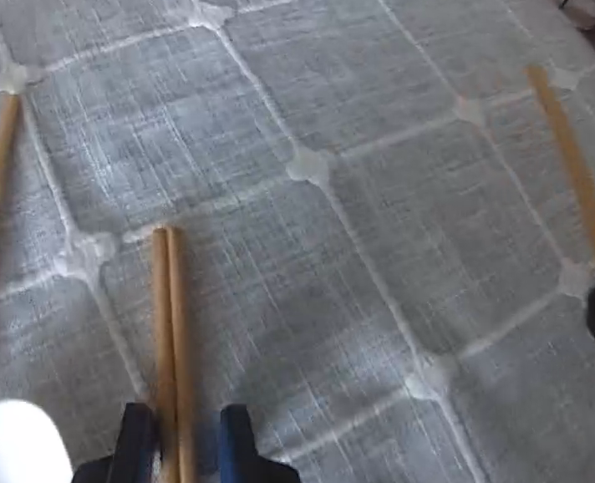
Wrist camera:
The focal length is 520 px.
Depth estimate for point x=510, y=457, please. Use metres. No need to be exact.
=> 0.14 m
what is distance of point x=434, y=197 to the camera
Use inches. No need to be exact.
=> 6 in
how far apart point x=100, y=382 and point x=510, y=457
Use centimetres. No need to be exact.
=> 12 cm
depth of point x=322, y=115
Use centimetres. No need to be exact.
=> 16 cm
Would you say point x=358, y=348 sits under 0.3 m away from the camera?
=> yes
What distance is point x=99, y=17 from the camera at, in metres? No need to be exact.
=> 0.16 m
